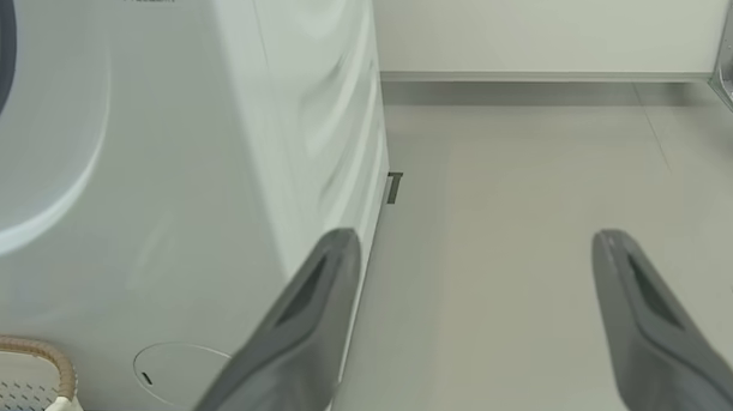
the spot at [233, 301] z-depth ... 46.2cm.
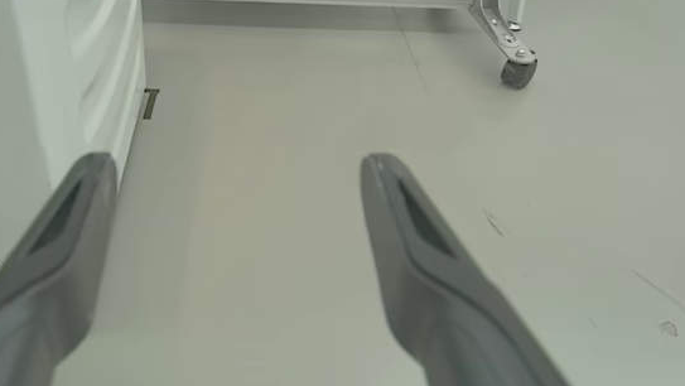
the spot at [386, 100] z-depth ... 96.1cm.
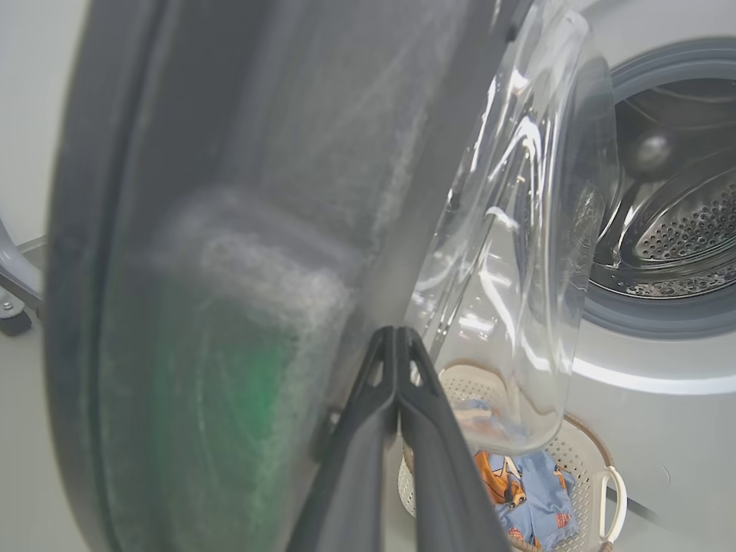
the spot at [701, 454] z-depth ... 47.5cm.
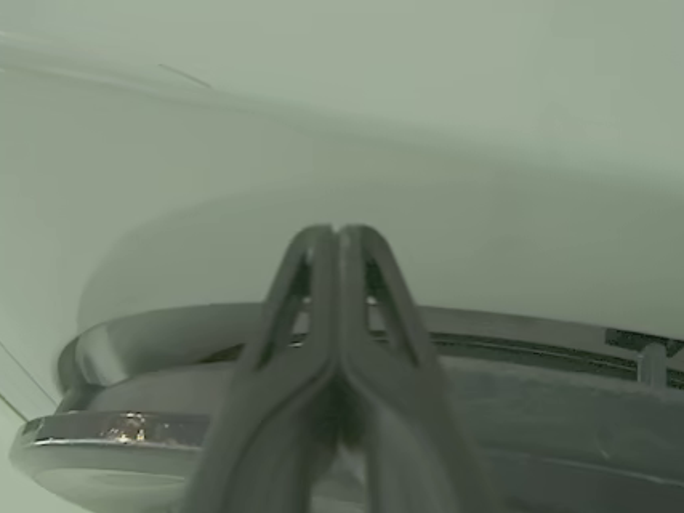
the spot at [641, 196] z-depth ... 14.6cm.
